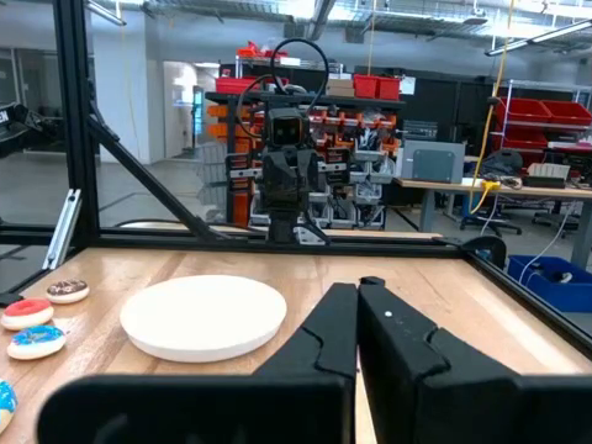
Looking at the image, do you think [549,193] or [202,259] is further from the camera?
[549,193]

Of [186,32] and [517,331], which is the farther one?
[186,32]

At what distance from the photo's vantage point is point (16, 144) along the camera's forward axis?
2.865 feet

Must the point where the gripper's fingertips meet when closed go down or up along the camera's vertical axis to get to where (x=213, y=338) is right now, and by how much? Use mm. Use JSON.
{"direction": "down", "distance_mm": 107}

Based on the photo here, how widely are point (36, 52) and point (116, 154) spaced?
4.689m

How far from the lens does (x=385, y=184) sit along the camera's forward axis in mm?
2367

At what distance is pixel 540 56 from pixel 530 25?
0.392 m

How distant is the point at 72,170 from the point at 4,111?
0.315 meters

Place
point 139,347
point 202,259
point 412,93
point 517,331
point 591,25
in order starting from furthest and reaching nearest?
point 591,25 > point 412,93 > point 202,259 > point 517,331 > point 139,347

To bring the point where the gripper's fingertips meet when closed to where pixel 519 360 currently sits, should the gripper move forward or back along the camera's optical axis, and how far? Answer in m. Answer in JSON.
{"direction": "forward", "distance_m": 0.323}

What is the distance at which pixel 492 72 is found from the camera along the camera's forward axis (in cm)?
460.0

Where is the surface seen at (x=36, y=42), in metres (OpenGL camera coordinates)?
(-2.723, 1.886, -4.303)

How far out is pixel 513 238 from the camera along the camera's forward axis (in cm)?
344.5

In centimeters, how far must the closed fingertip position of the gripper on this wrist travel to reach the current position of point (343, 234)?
74.6

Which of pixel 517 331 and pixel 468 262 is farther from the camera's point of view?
pixel 468 262

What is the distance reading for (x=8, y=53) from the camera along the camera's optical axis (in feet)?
14.216

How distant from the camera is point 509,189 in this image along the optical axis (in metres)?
2.246

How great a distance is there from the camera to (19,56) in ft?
14.270

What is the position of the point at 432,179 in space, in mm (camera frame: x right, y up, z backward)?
(782, 244, -2255)

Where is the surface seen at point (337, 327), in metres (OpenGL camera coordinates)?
(0.008, -0.019, -0.073)

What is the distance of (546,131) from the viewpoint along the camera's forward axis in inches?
147.60

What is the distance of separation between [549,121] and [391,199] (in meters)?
2.236

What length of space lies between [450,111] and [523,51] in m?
1.742

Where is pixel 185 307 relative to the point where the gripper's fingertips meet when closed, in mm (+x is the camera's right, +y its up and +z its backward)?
(-153, -88, -396)

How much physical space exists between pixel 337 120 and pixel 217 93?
2.807 feet

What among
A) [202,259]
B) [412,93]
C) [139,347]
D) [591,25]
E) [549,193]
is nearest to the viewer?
[139,347]

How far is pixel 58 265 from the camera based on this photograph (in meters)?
0.642
